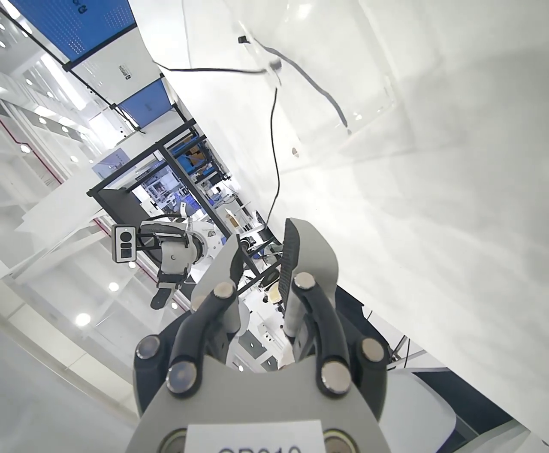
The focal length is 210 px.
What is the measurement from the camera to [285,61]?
115 millimetres

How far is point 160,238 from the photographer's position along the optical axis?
1.076 ft

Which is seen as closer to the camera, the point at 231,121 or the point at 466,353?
the point at 466,353

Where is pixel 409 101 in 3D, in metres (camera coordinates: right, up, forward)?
(0.052, 0.045, 0.071)

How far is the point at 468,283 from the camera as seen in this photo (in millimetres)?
101

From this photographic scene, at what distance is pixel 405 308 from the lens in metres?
0.19

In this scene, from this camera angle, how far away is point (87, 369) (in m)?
2.67

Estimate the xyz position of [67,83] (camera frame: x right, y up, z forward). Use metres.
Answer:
(-3.592, 2.544, 3.423)

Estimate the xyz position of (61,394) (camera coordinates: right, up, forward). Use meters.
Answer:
(-2.368, -1.957, 2.174)

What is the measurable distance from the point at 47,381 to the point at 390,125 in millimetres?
3711

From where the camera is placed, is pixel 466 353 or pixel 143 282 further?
pixel 143 282

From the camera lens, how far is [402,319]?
208mm

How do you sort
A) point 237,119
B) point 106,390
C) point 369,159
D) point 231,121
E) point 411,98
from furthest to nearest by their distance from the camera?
1. point 106,390
2. point 231,121
3. point 237,119
4. point 369,159
5. point 411,98

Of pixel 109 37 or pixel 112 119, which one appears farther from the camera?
pixel 112 119

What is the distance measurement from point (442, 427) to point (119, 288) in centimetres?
437.8

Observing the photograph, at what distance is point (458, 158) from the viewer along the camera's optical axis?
6.9 cm

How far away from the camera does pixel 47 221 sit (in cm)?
265.3

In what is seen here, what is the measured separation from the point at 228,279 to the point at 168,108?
3.74 metres

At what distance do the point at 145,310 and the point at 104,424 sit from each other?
1647 millimetres

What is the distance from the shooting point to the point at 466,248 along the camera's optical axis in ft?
0.29

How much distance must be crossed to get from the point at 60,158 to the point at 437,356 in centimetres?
493.4

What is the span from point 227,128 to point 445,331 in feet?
1.22

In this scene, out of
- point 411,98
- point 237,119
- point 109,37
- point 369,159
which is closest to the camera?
point 411,98
